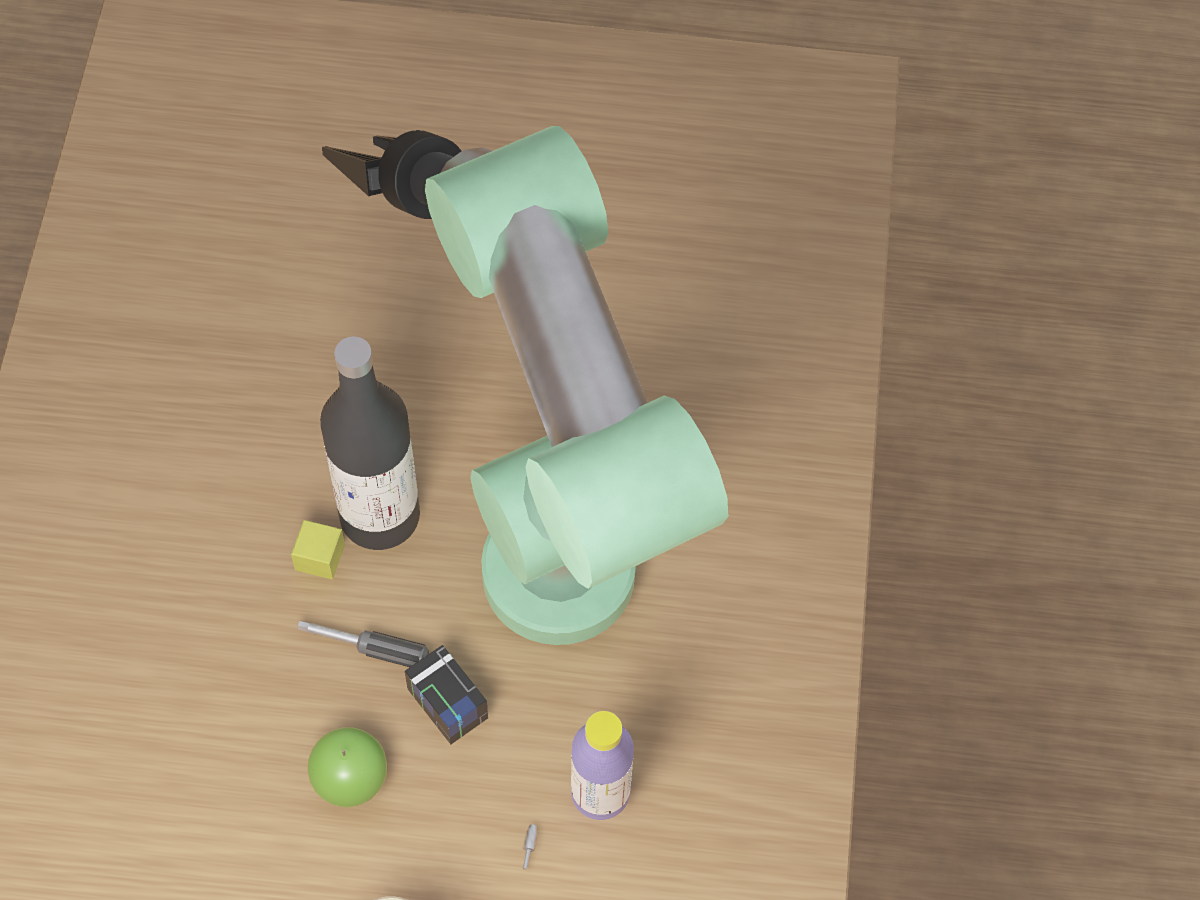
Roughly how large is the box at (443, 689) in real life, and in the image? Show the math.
Physical span ≈ 7.6 cm
Opposite edges: (420, 660), (473, 728)
Span in pixels = √((473 - 420)² + (728 - 660)²) = 86 px
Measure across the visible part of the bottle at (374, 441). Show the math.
Physical span ≈ 7.2 cm
Opposite edges: (326, 451), (409, 435)
Span in pixels = √((409 - 326)² + (451 - 435)²) = 85 px
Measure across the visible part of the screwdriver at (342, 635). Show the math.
Physical span ≈ 12.1 cm
Opposite edges: (298, 624), (423, 657)
Span in pixels = √((423 - 298)² + (657 - 624)²) = 129 px
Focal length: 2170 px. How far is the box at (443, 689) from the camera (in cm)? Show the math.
Depth = focal length · physical span / span in pixels = 2170 · 7.6 / 86 = 191.8 cm
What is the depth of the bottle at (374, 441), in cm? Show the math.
Depth = focal length · physical span / span in pixels = 2170 · 7.2 / 85 = 183.8 cm
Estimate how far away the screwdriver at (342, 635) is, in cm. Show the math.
Depth = focal length · physical span / span in pixels = 2170 · 12.1 / 129 = 203.5 cm
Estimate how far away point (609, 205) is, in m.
2.218
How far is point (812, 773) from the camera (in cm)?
193.7
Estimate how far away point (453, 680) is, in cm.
192.4
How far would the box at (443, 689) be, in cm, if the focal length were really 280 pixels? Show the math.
Depth = focal length · physical span / span in pixels = 280 · 7.6 / 86 = 24.7 cm
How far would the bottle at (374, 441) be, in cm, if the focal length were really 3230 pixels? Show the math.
Depth = focal length · physical span / span in pixels = 3230 · 7.2 / 85 = 273.6 cm
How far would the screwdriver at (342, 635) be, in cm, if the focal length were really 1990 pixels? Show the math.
Depth = focal length · physical span / span in pixels = 1990 · 12.1 / 129 = 186.7 cm
